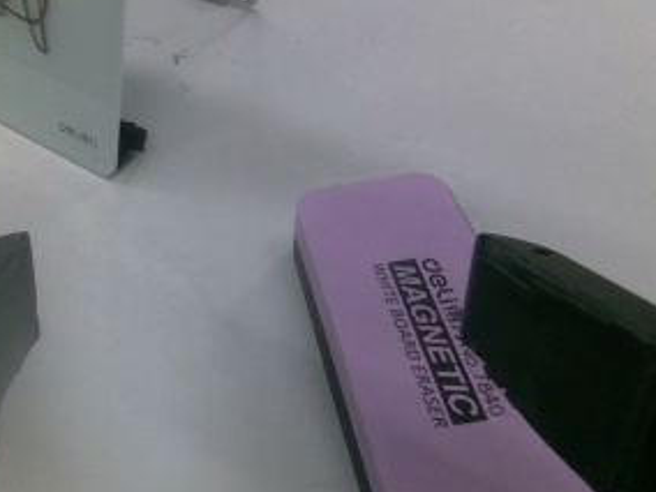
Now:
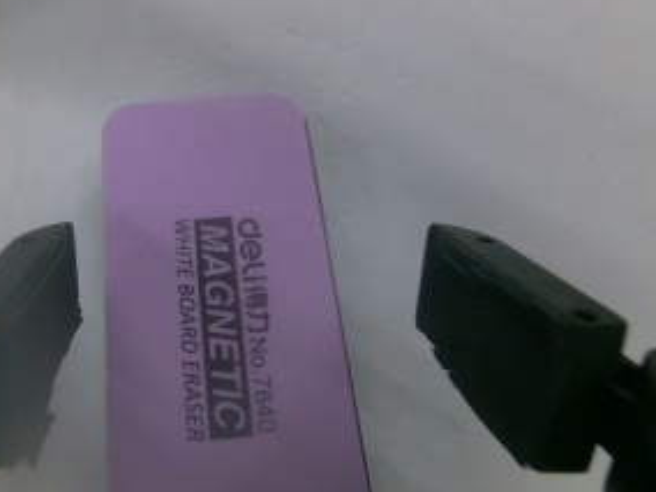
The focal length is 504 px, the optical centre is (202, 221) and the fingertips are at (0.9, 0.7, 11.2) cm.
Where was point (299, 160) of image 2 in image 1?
[454, 215]
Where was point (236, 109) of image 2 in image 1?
[395, 185]
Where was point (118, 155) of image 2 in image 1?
[316, 223]
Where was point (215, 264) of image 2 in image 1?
[414, 293]
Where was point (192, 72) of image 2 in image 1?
[329, 174]
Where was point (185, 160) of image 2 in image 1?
[368, 222]
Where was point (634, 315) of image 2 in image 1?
out of view
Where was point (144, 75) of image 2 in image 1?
[293, 178]
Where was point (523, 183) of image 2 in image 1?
[625, 229]
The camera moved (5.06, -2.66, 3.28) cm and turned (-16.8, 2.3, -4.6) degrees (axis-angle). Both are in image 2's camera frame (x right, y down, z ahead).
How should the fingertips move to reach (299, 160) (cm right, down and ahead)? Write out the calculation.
Same point in image 1: (454, 215)
Lens distortion: small
Without the rotation = (454, 215) rotated by (16.8, -2.3, 4.6) degrees = (445, 85)
Parallax in x = 445 - 299 = 146 px
Pixels from centre = 445 - 202 = 243 px
Depth = (focal length · move right - pixels from centre · move ahead) / parallax = (504 · 5.06 - 243 · 3.28) / 146 = (2550.24 - 797.04) / 146 = 1753.2 / 146 = 12.0 cm
Right of the camera = (x - centre x) · depth / focal length = (299 - 202) · 12.0 / 504 = 2.3 cm
Down from the camera = (y - centre y) · depth / focal length = (160 - 221) · 12.0 / 504 = -1.5 cm
Offset = (right, down, depth) - fingertips = (2.3, -1.5, 12.0) - (0.9, 0.7, 11.2) = (1.4, -2.2, 0.8) cm
Between the fingers? maybe
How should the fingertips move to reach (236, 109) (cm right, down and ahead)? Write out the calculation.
Same point in image 1: (395, 185)
Lens distortion: small
Without the rotation = (395, 185) rotated by (16.8, -2.3, 4.6) degrees = (392, 47)
Parallax in x = 392 - 236 = 156 px
Pixels from centre = 392 - 202 = 190 px
Depth = (focal length · move right - pixels from centre · move ahead) / parallax = (504 · 5.06 - 190 · 3.28) / 156 = (2550.24 - 623.2) / 156 = 1927.04 / 156 = 12.4 cm
Right of the camera = (x - centre x) · depth / focal length = (236 - 202) · 12.4 / 504 = 0.8 cm
Down from the camera = (y - centre y) · depth / focal length = (109 - 221) · 12.4 / 504 = -2.8 cm
Offset = (right, down, depth) - fingertips = (0.8, -2.8, 12.4) - (0.9, 0.7, 11.2) = (-0.1, -3.5, 1.2) cm
Between the fingers? no
